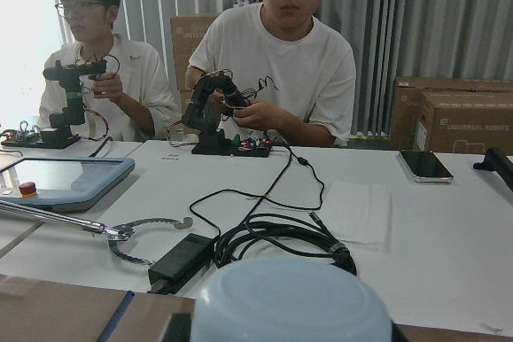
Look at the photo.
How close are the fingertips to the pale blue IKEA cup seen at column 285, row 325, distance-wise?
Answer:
5.5 centimetres away.
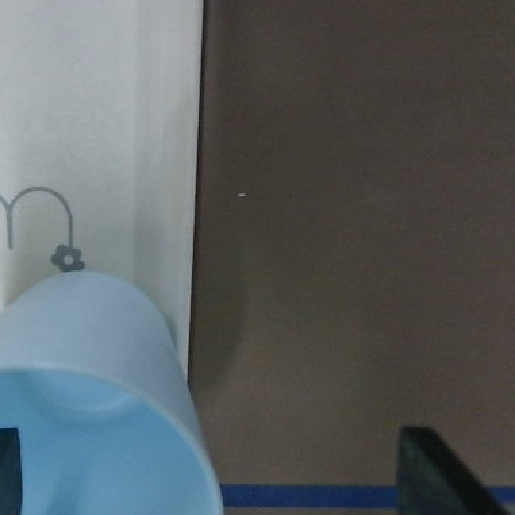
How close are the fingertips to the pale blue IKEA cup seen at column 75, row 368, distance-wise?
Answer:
5.2 centimetres away.
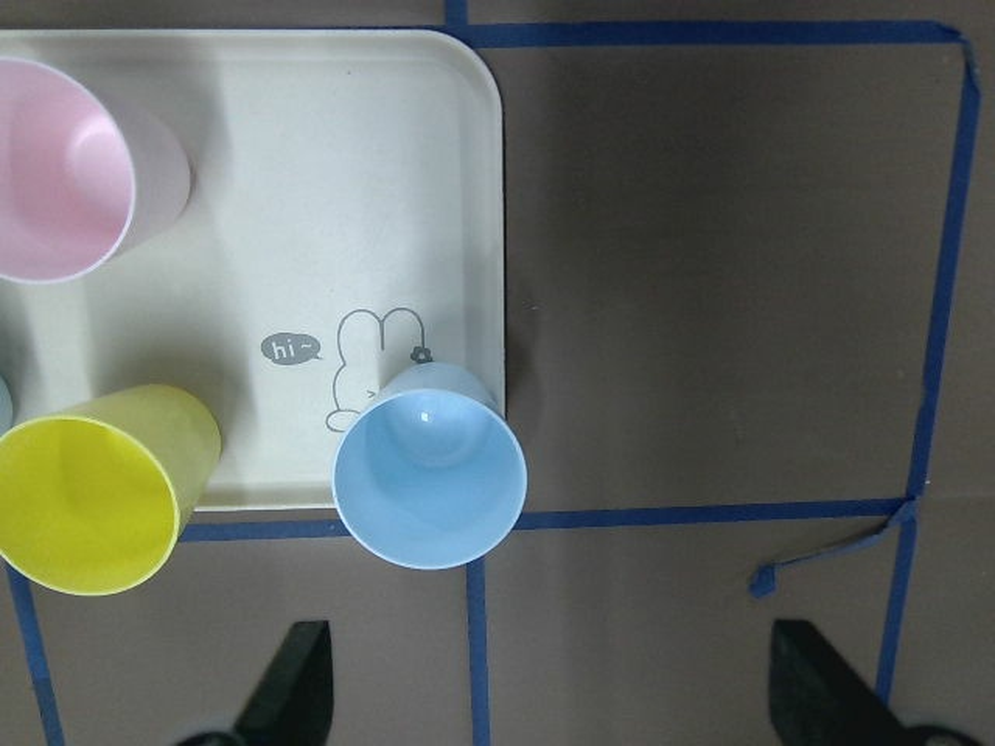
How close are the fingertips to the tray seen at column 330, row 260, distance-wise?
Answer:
23.2 centimetres away.
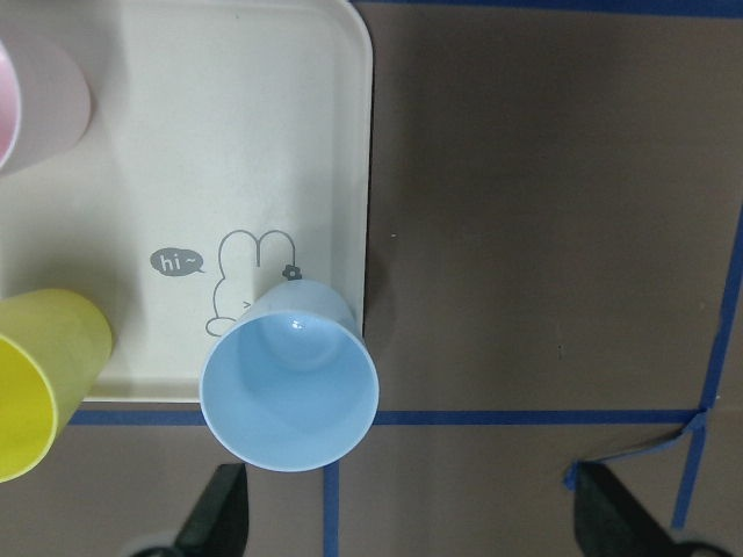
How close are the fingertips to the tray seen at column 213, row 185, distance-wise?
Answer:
19.3 centimetres away.
